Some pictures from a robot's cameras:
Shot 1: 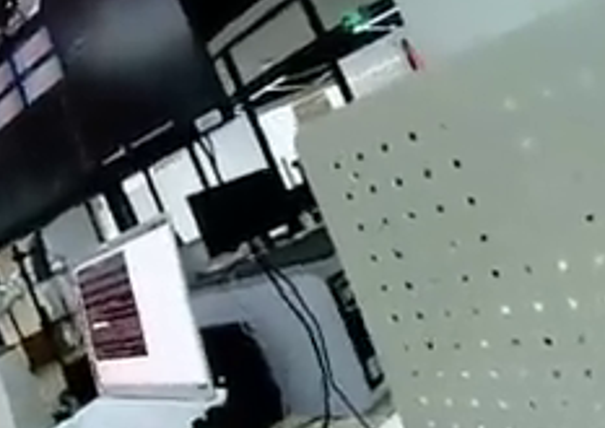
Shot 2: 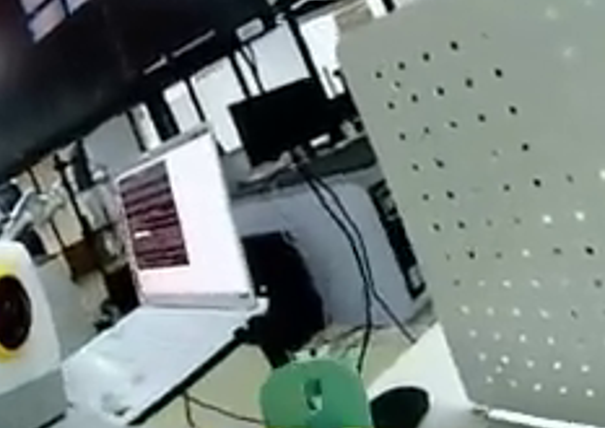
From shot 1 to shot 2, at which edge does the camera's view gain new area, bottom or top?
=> Bottom.
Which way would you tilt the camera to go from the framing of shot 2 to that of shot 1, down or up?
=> Up.
